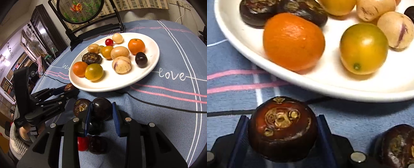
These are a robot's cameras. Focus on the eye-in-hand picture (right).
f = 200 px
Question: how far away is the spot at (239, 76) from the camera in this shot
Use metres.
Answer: 0.143m

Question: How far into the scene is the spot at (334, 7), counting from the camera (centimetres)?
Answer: 18.6cm

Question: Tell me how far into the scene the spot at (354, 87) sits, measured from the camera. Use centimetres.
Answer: 14.8cm

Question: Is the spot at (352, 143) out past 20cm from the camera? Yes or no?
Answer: No

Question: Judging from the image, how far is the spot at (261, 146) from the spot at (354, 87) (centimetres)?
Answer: 8.2cm

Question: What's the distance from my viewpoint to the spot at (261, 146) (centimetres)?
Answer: 10.2cm

